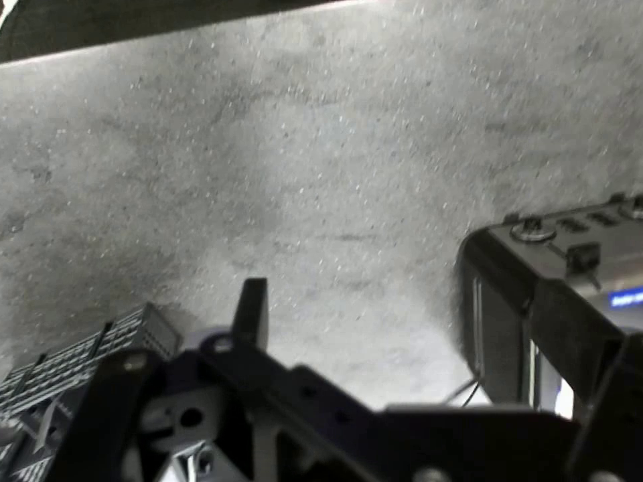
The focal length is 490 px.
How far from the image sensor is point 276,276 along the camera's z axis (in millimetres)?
634

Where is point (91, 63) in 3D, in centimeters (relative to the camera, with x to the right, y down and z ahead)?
(-23.7, -18.4, 50.1)

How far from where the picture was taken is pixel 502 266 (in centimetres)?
57.4

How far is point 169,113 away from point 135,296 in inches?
9.36

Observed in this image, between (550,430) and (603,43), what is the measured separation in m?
0.613

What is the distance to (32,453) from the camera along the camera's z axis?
566mm

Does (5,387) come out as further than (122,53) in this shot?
Yes

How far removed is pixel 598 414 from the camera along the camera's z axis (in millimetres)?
88

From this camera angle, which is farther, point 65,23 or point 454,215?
point 65,23

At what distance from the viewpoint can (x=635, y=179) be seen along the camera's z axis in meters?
0.652

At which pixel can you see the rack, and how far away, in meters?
[75,358], 0.564 meters

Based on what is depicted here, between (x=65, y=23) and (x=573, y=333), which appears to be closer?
(x=573, y=333)

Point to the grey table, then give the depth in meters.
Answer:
(309, 174), 0.584 meters

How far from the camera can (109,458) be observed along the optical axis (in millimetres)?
80

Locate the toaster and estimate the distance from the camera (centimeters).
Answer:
(631, 248), 55.8 centimeters

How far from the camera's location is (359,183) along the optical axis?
59.8cm

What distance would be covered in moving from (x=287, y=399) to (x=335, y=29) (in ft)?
1.650

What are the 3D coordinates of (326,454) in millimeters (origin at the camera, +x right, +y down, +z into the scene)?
(1, 34, 79)

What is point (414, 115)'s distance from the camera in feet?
1.881

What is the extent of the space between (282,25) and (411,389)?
1.770ft
